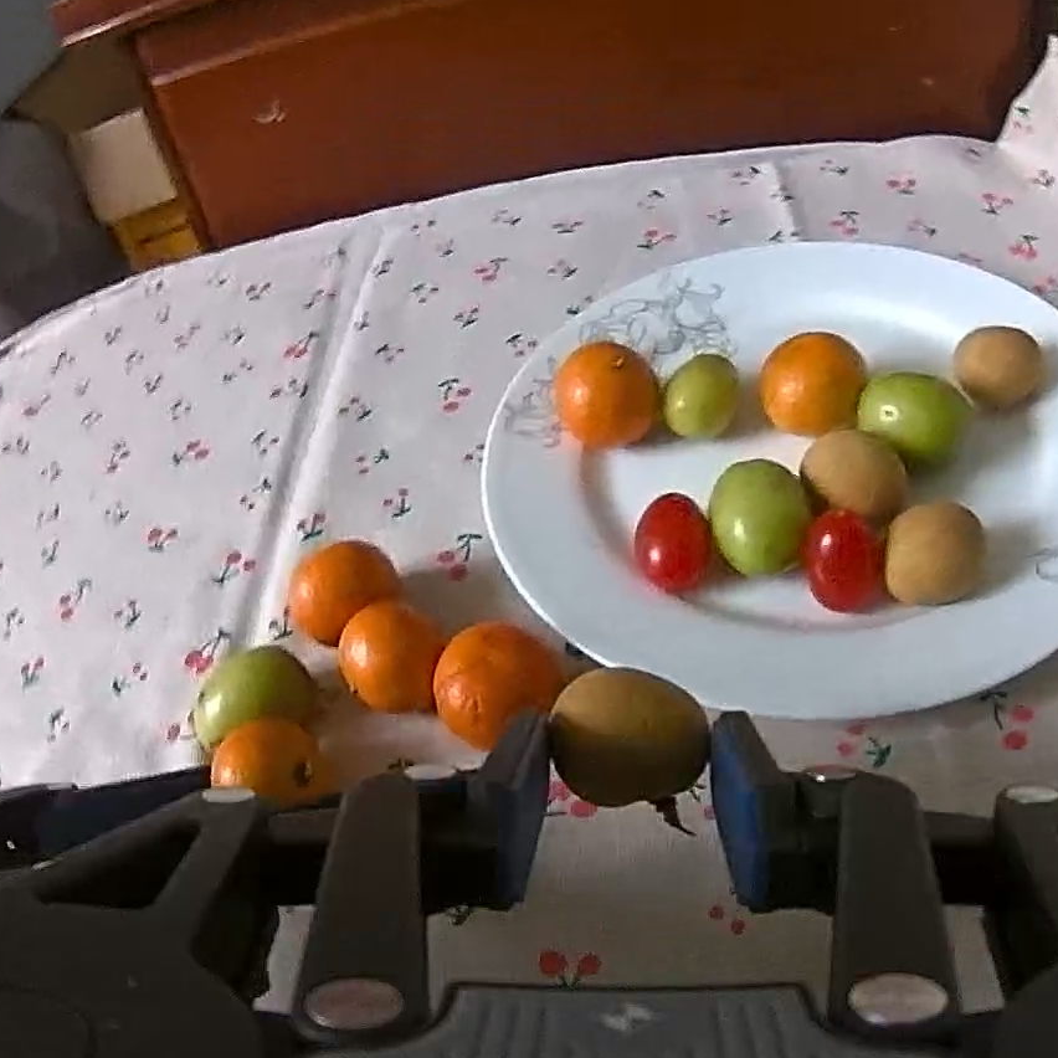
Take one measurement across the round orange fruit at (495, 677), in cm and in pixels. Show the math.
True size ≈ 3.2 cm
Edge pixels: (439, 715), (545, 644)
Size in pixels = √((545 − 439)² + (715 − 644)²) = 128 px
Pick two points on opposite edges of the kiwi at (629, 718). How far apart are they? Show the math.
True size ≈ 2.0 cm
Edge pixels: (629, 669), (629, 804)
Size in pixels = 804 − 669 = 135 px
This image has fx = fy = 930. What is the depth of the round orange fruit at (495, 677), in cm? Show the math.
Distance = focal length × true size ÷ size in pixels = 930 × 3.2 ÷ 128 = 23.2 cm
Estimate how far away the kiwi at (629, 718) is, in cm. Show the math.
Distance = focal length × true size ÷ size in pixels = 930 × 2.0 ÷ 135 = 13.8 cm
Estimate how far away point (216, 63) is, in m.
0.384
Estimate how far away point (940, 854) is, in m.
0.085
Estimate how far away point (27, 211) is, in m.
0.535
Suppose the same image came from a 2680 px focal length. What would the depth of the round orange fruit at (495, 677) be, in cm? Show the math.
Distance = focal length × true size ÷ size in pixels = 2680 × 3.2 ÷ 128 = 67.0 cm
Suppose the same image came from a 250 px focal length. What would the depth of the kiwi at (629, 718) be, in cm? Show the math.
Distance = focal length × true size ÷ size in pixels = 250 × 2.0 ÷ 135 = 3.7 cm
